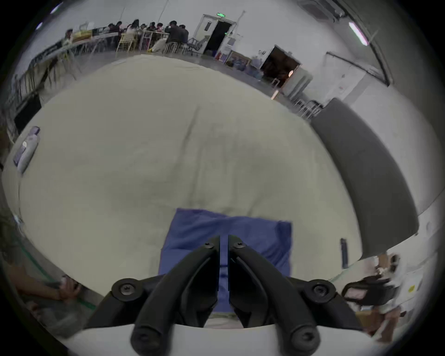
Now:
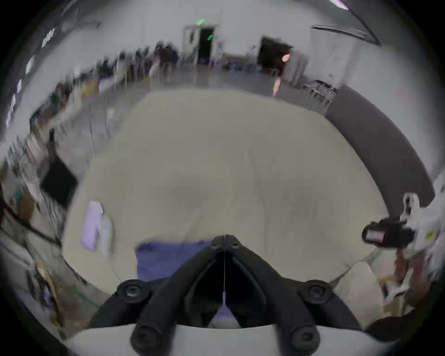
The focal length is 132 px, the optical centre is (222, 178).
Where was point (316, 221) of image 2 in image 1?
[264, 210]
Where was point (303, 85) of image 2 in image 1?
[299, 101]
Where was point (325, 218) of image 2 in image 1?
[279, 212]
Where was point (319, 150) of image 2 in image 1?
[292, 141]
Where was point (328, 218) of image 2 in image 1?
[284, 213]
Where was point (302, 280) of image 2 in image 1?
hidden
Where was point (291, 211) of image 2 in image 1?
[226, 182]
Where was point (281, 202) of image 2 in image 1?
[214, 167]
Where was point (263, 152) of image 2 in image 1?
[217, 115]
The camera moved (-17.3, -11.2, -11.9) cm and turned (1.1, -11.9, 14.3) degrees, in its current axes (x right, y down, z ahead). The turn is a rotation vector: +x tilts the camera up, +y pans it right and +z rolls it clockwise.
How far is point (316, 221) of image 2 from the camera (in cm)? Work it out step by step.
In image 1: (264, 210)
Lens distortion: too large to triangulate
Estimated depth ≈ 40.1 cm
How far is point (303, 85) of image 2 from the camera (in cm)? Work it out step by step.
In image 1: (299, 101)
Lens distortion: too large to triangulate
Estimated depth ≈ 416.2 cm
